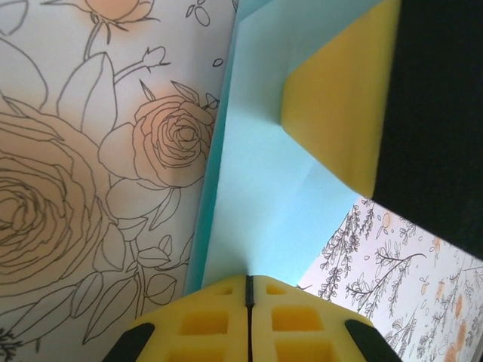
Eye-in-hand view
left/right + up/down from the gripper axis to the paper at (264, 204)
5 millimeters to the right; 21 millimeters up
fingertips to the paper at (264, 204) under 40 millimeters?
yes
